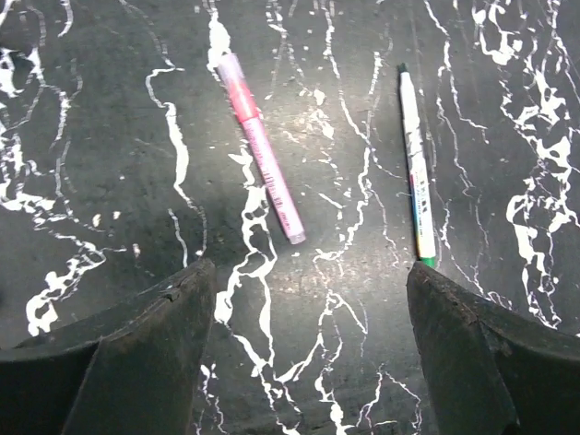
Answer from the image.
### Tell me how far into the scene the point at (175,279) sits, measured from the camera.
121 mm.

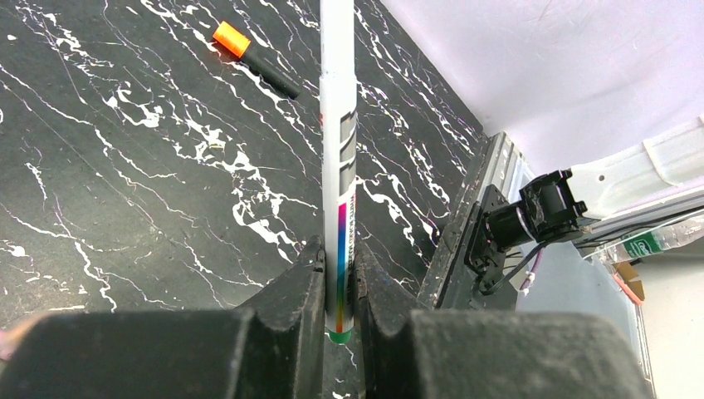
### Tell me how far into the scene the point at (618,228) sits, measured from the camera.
738 mm.

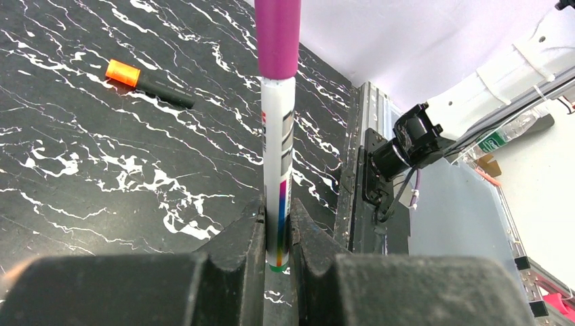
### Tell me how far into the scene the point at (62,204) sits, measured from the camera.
258 mm.

